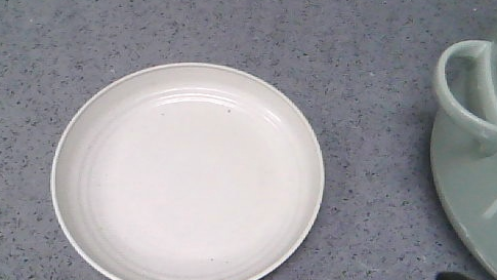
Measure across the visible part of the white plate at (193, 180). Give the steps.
Physical size ≈ 19.3 cm
Edge pixels: (51, 180), (323, 180)
Apparent size = 323 - 51 = 272 px
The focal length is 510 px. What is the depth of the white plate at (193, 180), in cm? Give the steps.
Depth = focal length · physical size / apparent size = 510 · 19.3 / 272 = 36.2 cm
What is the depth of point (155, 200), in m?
0.380
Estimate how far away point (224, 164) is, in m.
0.398
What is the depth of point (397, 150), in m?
0.429
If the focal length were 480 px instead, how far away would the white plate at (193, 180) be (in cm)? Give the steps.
Depth = focal length · physical size / apparent size = 480 · 19.3 / 272 = 34.1 cm
